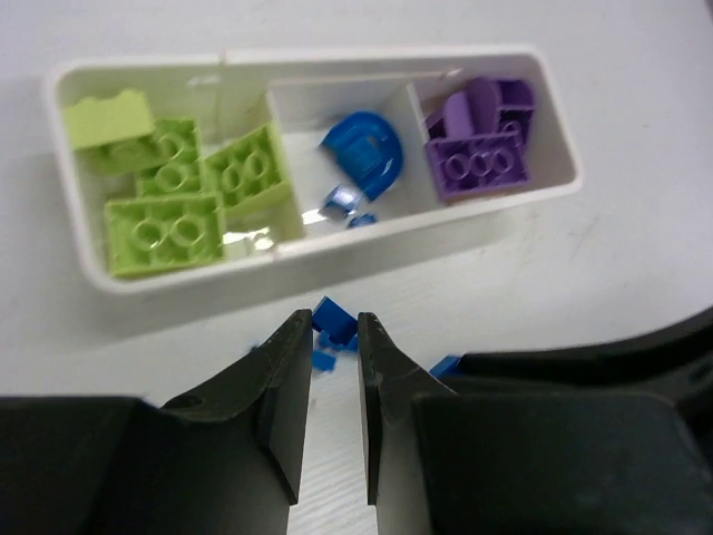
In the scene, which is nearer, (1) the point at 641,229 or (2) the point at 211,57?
(2) the point at 211,57

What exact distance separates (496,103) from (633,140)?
214 millimetres

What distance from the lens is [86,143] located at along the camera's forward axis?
17.4 centimetres

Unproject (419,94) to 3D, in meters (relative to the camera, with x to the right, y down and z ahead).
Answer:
(0.038, -0.113, 0.274)

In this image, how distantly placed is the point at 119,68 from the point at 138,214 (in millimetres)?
61

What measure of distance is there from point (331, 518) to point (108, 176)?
21.2 cm

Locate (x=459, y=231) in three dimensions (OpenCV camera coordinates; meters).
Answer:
(0.070, -0.029, 0.303)

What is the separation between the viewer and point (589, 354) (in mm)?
166

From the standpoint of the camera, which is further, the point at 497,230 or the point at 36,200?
the point at 497,230

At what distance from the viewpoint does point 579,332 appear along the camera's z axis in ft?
1.080

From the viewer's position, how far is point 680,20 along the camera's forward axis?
0.457m

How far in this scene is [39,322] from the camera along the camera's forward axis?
8.05 inches

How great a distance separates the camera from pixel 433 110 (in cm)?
29.5

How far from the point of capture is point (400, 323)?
27.4cm

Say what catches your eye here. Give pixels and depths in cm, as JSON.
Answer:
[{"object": "small blue lego", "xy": [334, 317], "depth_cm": 15.2}, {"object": "white three-part tray", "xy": [368, 239], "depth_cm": 20.6}]

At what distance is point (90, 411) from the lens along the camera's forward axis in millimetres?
33

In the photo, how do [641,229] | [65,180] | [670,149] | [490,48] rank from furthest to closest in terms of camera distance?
[670,149], [641,229], [490,48], [65,180]

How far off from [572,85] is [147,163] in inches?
13.77
